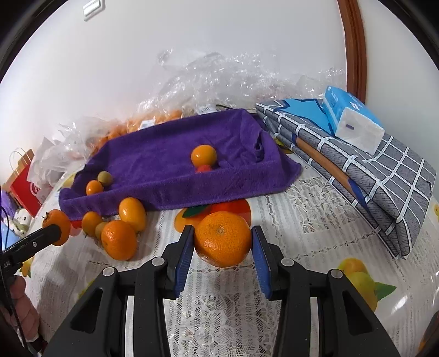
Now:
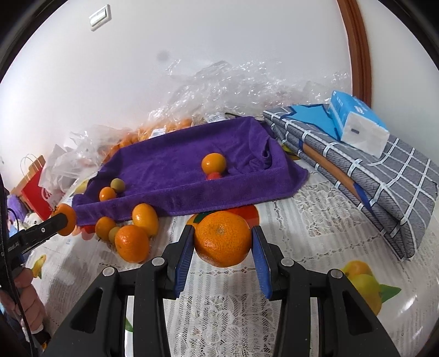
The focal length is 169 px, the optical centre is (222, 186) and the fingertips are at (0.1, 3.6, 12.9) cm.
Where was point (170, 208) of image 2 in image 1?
[158, 202]
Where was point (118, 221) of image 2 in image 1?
[105, 216]
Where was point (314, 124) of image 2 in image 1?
[308, 118]
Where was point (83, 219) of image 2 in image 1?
[70, 214]
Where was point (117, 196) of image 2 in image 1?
[104, 189]
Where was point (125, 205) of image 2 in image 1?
[112, 199]
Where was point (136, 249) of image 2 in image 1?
[123, 245]
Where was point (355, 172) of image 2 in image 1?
[350, 167]
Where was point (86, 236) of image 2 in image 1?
[73, 232]
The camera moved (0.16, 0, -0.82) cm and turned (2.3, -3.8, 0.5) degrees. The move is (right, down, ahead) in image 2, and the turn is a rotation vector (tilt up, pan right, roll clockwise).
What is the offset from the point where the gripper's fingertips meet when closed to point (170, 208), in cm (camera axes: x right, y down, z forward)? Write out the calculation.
In image 1: (158, 202)
Lens distortion: small
With the camera's turn undone = (158, 202) rotated by (-2.3, 3.8, -0.5) degrees = (170, 209)
Disparity in y = 209 - 208 = 1 px, too small to triangulate
Estimated depth: about 19.6 cm
Right of the camera: about -6.3 cm
Down from the camera: about 2.6 cm
Offset = (right, down, depth) - fingertips = (-6.3, 2.6, 19.6) - (0.1, 3.6, 12.9) = (-6.4, -1.0, 6.7) cm
Would closing now pinch that exact spot? no
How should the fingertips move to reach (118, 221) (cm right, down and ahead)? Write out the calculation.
In image 1: (105, 216)
Lens distortion: too large to triangulate
Estimated depth: about 20.8 cm
Right of the camera: about -15.2 cm
Down from the camera: about 5.0 cm
Offset = (right, down, depth) - fingertips = (-15.2, 5.0, 20.8) - (0.1, 3.6, 12.9) = (-15.3, 1.4, 7.9) cm
Would closing now pinch that exact spot? no
